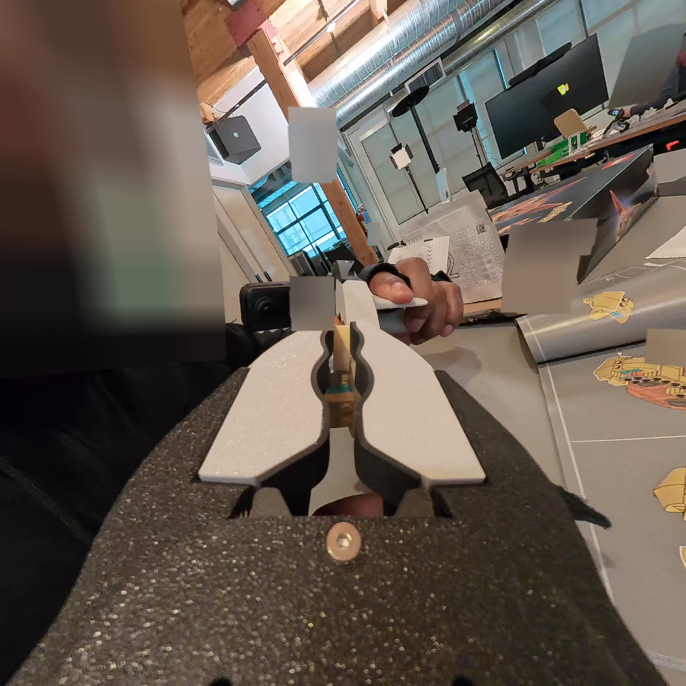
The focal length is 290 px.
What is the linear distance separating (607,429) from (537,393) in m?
0.06

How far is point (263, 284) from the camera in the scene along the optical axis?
10.42 inches

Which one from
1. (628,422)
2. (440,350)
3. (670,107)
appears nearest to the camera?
(628,422)

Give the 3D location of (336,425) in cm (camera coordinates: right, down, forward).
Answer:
(-0.3, 4.0, 14.0)

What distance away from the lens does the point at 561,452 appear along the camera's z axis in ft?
0.56

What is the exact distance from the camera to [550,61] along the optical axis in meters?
3.72

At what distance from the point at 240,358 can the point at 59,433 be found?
20.4cm

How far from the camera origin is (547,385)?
218mm

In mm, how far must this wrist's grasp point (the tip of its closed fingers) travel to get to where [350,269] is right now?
82

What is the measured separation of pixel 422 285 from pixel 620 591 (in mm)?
177

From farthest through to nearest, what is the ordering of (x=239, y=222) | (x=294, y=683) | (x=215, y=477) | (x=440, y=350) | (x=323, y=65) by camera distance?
(x=323, y=65) > (x=239, y=222) > (x=440, y=350) > (x=215, y=477) > (x=294, y=683)

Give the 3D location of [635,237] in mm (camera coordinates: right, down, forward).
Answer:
(366, -132, 360)

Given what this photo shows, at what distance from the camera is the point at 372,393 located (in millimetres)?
86

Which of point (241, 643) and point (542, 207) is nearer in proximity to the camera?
point (241, 643)

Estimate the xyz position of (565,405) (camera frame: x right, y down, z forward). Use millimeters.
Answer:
(151, 42, 195)

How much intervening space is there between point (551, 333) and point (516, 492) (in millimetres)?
208

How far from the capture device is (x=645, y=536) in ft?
0.40

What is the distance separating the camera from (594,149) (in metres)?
2.34

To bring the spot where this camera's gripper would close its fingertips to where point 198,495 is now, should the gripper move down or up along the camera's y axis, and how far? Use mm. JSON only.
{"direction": "down", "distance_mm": 41}

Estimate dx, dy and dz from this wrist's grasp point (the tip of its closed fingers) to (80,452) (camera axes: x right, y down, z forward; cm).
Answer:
(-18.4, 8.6, 5.8)

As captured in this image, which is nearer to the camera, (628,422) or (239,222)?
(628,422)

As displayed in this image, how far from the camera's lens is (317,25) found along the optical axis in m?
3.54

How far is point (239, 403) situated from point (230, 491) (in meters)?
0.03

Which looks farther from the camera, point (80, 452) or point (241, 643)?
point (80, 452)

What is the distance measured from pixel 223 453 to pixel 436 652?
5.3 cm

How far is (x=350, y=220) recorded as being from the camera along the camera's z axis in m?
2.97

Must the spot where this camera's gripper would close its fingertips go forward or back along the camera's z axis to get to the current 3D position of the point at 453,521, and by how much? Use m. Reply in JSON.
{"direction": "back", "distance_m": 0.091}
